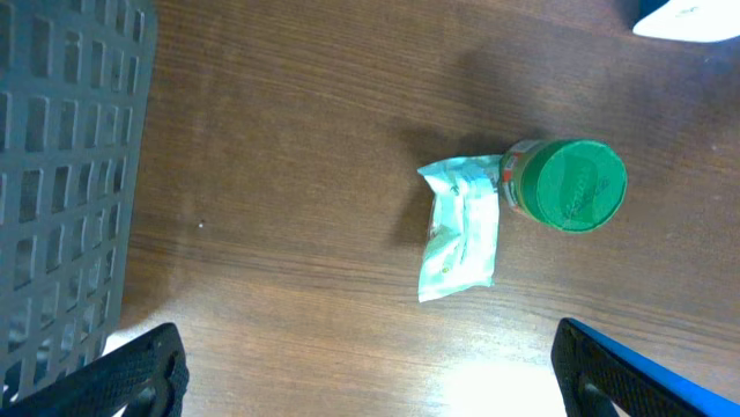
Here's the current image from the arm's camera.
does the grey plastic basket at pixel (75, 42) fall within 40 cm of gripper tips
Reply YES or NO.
YES
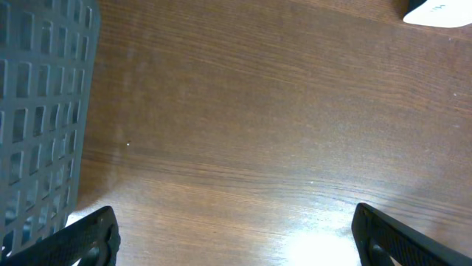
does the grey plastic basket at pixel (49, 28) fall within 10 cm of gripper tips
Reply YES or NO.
NO
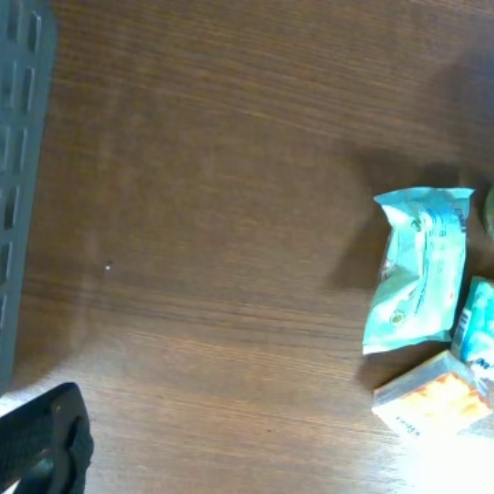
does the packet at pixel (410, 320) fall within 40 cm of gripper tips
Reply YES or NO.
YES
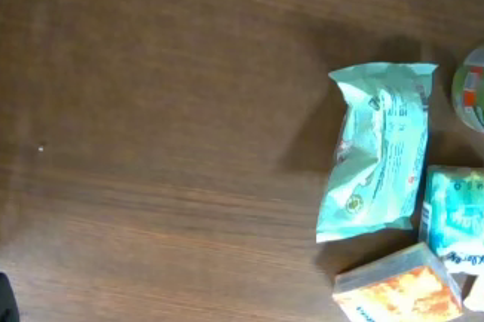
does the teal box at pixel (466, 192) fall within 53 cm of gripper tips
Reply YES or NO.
YES
